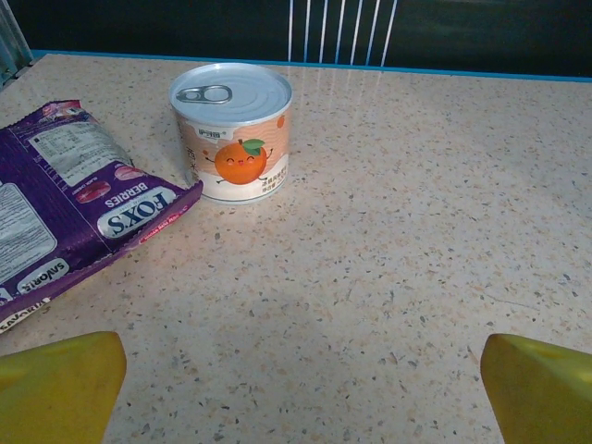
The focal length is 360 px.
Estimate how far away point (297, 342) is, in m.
0.177
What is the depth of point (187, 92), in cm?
21.7
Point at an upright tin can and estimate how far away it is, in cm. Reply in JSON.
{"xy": [233, 129], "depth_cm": 20.0}
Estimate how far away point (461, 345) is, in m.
0.180
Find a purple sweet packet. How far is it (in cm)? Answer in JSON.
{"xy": [65, 198], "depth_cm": 19.4}
